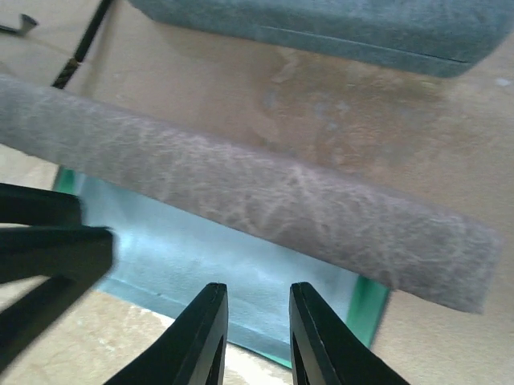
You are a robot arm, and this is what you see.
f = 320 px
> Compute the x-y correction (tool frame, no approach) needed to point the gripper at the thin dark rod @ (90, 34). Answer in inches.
left 3.6; up 2.9
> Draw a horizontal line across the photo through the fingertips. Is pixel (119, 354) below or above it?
below
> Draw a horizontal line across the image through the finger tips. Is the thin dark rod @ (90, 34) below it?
no
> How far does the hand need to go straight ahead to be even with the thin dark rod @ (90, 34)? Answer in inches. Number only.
4.5
